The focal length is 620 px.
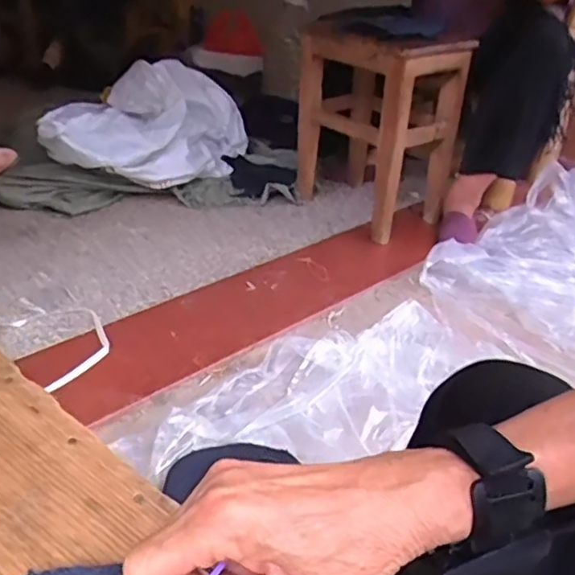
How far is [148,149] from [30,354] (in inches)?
24.19

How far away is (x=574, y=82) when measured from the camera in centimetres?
146.1

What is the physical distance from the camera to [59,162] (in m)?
1.465

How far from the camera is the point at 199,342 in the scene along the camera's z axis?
1061 millimetres

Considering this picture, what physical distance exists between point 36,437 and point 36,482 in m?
0.032

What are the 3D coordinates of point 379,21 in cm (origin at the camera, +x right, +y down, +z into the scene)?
(18.6, -53.5, 126.6)

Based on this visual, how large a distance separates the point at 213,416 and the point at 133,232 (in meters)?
0.609

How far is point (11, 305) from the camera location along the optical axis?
3.667 feet

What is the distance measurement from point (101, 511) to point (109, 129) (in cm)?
126.3

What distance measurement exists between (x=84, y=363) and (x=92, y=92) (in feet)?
6.214

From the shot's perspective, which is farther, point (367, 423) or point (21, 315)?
point (21, 315)

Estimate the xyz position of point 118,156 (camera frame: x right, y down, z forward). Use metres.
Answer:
(-0.386, -0.299, 1.434)

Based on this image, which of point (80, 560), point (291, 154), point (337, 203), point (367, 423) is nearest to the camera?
point (80, 560)

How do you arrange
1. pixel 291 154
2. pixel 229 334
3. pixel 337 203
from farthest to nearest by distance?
pixel 291 154
pixel 337 203
pixel 229 334

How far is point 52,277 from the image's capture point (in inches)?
47.41

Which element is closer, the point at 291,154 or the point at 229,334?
the point at 229,334

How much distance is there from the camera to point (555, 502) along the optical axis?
11.09 inches

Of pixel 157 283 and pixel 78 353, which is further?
pixel 157 283

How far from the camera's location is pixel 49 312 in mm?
1105

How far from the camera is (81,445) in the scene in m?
0.358

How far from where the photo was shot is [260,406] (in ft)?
3.158

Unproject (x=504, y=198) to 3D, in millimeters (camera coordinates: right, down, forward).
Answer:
(538, -221, 1541)

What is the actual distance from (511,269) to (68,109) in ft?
3.550
